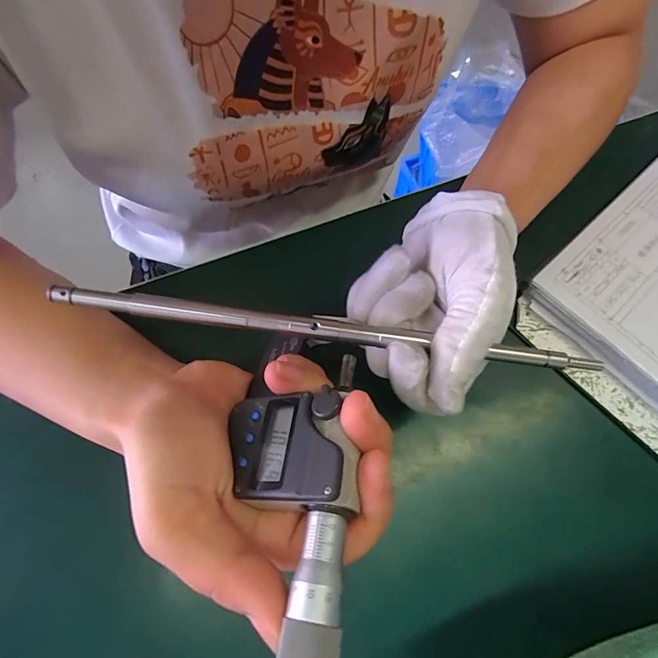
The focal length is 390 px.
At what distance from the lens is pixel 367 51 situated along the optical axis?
20.6cm

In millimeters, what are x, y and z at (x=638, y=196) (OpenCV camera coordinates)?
(206, -88, 258)

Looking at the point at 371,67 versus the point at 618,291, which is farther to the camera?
the point at 618,291

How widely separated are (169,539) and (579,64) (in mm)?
336

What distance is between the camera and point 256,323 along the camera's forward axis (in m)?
0.168

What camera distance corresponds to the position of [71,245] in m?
0.382

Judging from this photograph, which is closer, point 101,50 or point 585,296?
point 101,50

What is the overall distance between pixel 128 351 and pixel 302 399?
89 mm

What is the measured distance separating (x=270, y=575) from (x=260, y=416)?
5.6cm

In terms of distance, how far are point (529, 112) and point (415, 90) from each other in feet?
0.245

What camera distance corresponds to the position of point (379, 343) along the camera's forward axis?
0.555ft

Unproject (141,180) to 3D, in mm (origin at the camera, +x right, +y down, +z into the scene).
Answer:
(-105, -83, 218)

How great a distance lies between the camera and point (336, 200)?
13.04 inches

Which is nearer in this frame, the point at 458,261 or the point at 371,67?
the point at 458,261

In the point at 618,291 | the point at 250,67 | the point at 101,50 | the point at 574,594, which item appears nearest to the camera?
the point at 101,50

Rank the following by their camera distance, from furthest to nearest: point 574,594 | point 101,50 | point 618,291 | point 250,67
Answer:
point 618,291, point 574,594, point 250,67, point 101,50

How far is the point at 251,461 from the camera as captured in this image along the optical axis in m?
0.149

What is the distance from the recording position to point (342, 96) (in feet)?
0.717

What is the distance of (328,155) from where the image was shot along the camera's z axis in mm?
241

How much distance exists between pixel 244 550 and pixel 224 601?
0.049ft

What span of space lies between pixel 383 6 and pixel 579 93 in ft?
0.448

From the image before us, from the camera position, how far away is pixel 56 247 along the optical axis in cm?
37.2

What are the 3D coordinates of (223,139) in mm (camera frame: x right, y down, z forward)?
(-55, -99, 203)
